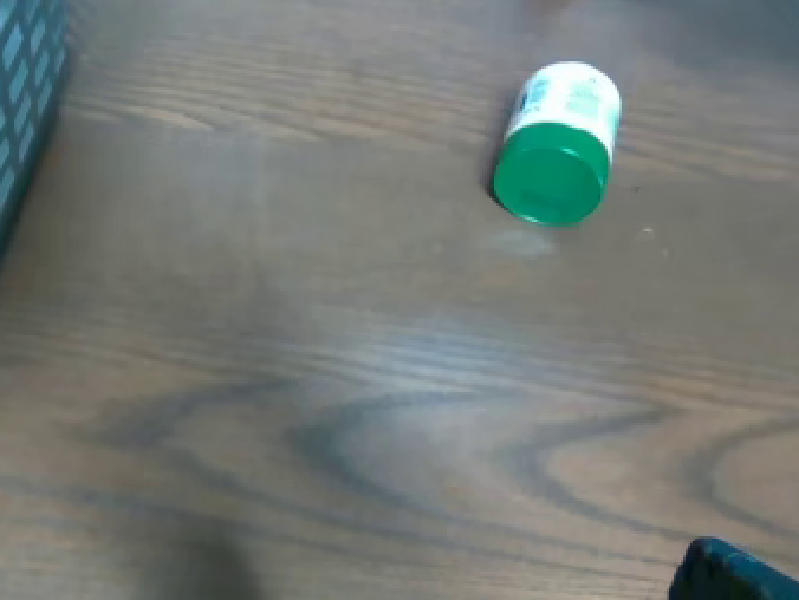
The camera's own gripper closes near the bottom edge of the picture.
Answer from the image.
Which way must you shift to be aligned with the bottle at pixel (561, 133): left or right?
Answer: Right.
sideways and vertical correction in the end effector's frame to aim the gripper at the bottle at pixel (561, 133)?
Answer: 15.2 centimeters right, then 3.4 centimeters down.
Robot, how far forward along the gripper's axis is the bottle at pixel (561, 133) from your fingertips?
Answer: ~37.9 centimeters.
